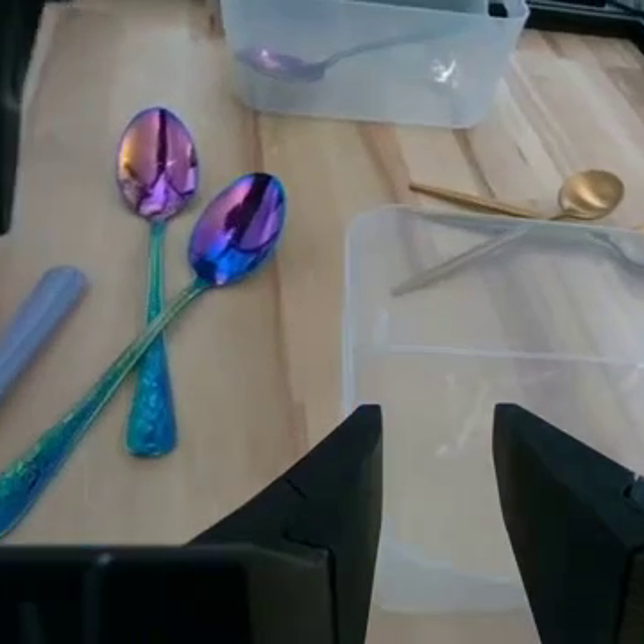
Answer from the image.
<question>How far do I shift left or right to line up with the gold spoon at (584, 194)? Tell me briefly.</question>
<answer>Best guess: 11.4 centimeters to the right.</answer>
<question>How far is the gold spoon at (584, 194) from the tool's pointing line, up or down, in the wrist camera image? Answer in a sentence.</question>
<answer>Go 0.4 centimeters up.</answer>
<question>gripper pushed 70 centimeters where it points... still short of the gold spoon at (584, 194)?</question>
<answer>no</answer>
